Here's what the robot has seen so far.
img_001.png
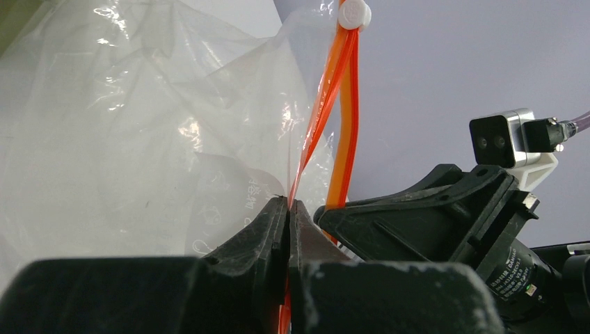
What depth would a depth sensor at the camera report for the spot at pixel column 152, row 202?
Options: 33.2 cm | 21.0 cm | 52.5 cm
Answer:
33.2 cm
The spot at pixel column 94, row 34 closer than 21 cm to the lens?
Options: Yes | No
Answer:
No
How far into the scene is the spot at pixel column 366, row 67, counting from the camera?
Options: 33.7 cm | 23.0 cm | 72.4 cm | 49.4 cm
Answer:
72.4 cm
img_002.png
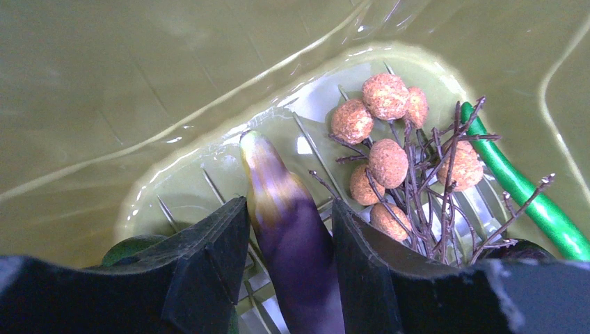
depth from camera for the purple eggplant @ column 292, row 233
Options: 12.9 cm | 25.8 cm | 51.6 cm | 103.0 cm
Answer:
12.9 cm
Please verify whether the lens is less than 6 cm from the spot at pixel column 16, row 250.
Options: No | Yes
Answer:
No
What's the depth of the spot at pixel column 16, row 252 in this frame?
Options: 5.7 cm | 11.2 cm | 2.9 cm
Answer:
11.2 cm
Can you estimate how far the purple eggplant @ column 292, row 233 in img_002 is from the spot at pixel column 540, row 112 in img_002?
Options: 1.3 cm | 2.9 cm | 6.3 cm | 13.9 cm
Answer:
13.9 cm
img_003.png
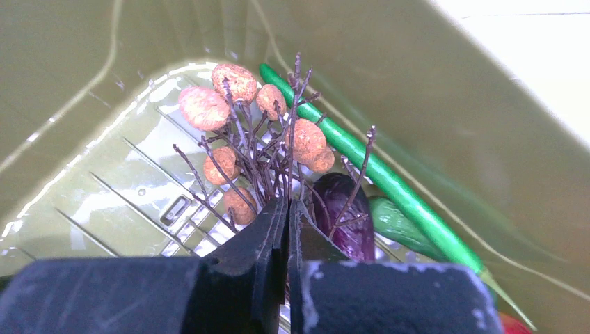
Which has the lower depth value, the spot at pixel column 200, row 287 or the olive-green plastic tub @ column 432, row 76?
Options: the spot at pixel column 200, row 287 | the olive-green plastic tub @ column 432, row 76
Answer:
the spot at pixel column 200, row 287
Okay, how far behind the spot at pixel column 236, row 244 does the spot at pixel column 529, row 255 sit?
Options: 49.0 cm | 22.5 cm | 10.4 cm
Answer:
10.4 cm
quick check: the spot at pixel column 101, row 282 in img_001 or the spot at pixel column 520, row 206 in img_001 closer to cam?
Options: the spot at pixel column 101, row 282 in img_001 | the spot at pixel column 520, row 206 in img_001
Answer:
the spot at pixel column 101, row 282 in img_001
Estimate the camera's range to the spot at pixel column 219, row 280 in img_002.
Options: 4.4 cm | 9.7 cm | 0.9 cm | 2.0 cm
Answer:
9.7 cm
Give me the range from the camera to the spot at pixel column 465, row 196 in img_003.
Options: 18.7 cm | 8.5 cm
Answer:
18.7 cm
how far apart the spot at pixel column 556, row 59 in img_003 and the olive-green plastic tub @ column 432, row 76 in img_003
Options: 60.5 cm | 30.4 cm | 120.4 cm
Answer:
30.4 cm
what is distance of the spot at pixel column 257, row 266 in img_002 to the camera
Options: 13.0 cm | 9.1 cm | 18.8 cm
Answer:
18.8 cm
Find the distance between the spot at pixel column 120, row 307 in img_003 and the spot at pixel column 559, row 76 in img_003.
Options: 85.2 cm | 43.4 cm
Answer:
43.4 cm
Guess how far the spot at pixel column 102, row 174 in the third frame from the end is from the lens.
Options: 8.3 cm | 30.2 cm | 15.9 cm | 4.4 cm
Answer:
30.2 cm
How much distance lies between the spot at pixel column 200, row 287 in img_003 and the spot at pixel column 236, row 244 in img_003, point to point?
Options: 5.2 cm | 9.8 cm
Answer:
5.2 cm
